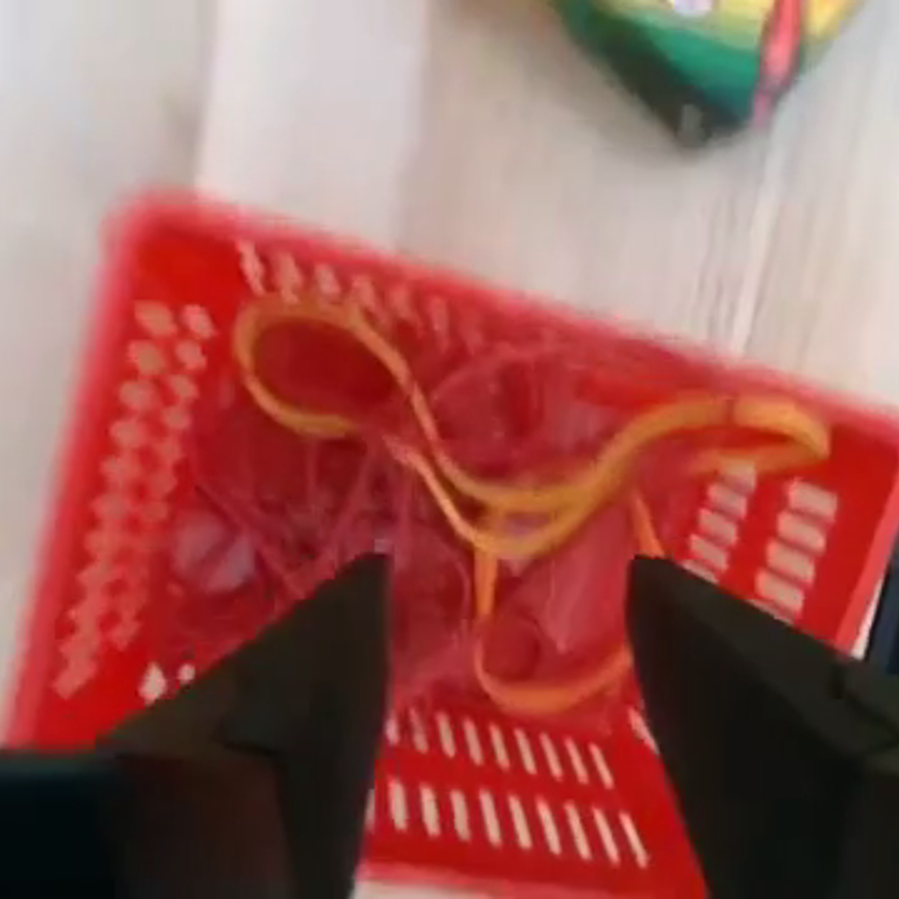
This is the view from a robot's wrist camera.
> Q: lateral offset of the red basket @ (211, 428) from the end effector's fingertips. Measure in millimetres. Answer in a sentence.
With respect to the gripper tips, the lateral displacement of the red basket @ (211, 428) is 63 millimetres left.
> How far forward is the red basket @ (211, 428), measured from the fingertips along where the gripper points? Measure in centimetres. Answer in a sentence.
Only counting the approach direction, the red basket @ (211, 428) is forward of the fingertip plane by 7.9 centimetres.
